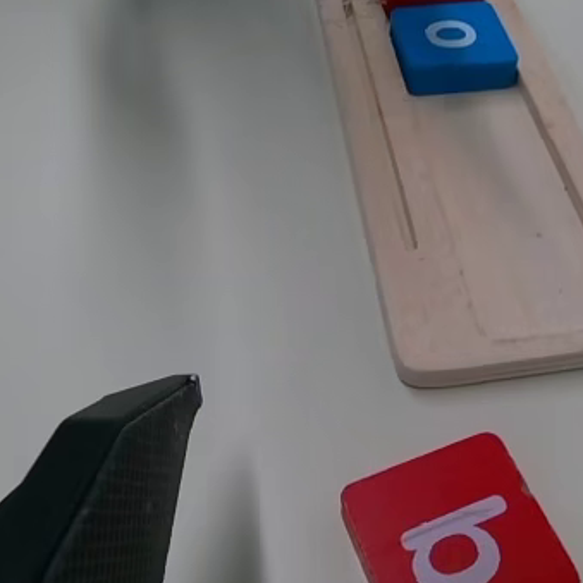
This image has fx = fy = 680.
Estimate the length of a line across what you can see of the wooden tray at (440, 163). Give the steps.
Physical size ≈ 5.8 cm
Edges: (356, 182), (580, 134)
Size in the image = √((580 − 356)² + (182 − 134)²) = 229 px
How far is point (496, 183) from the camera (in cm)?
16.3
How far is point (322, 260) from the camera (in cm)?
15.4
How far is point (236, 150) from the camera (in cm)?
17.6
